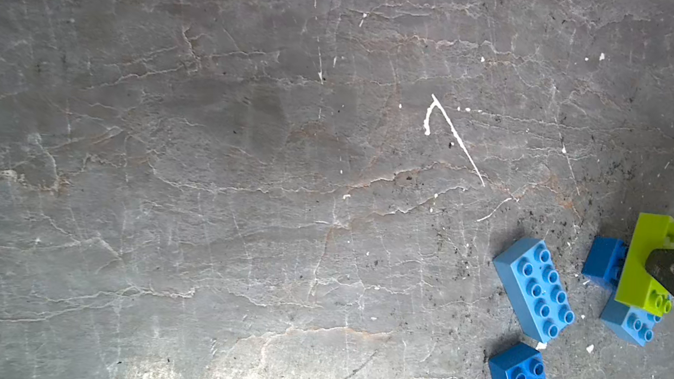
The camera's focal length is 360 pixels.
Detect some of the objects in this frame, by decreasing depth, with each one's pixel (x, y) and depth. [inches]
1. light blue toy brick: [635, 326], 11.1 in
2. dark blue toy brick: [603, 264], 11.0 in
3. light blue toy brick: [537, 294], 9.8 in

